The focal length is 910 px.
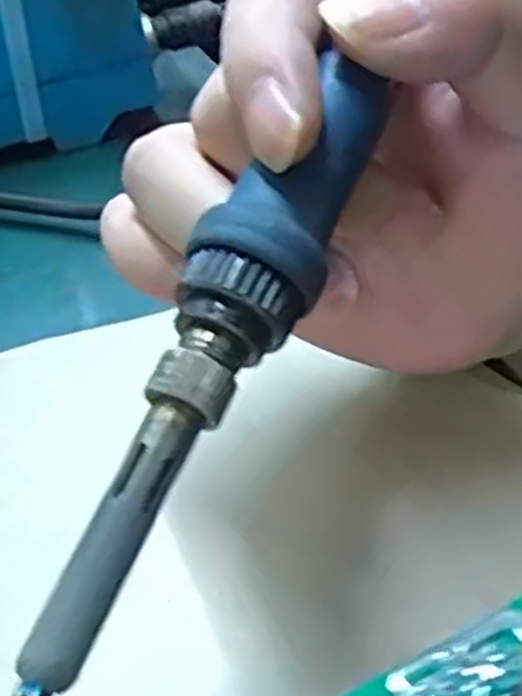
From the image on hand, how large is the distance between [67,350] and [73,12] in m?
0.133

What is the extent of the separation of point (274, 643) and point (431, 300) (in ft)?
0.272

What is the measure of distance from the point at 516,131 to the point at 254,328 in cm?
7.0

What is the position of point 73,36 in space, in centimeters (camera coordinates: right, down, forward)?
(-6.7, -11.2, 33.1)

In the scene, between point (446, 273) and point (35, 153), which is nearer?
point (446, 273)

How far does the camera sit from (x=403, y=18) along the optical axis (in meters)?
0.152

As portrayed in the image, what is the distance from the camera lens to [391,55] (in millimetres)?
154

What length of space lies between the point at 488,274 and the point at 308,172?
0.071 metres

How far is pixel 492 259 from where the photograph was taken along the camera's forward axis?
19.7cm

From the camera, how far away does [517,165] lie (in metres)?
0.178

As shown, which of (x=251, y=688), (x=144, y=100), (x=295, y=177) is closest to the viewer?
(x=295, y=177)

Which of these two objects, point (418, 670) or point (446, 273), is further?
point (446, 273)

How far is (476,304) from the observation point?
0.683 ft

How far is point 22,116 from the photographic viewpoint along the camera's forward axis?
342 mm

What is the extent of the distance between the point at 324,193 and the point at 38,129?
0.746ft

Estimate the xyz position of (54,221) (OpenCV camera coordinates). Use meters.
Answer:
(-0.069, -0.043, 0.310)

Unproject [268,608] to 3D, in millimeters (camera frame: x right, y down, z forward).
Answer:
(2, 54, 192)

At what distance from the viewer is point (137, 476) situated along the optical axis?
0.134m

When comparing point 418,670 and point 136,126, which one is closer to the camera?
point 418,670

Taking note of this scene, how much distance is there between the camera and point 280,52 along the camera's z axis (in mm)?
146

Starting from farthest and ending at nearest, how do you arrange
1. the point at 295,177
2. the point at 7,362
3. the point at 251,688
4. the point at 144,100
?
the point at 144,100 → the point at 7,362 → the point at 251,688 → the point at 295,177

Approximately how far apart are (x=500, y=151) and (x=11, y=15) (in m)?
0.209

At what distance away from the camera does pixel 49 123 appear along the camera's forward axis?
0.349 metres
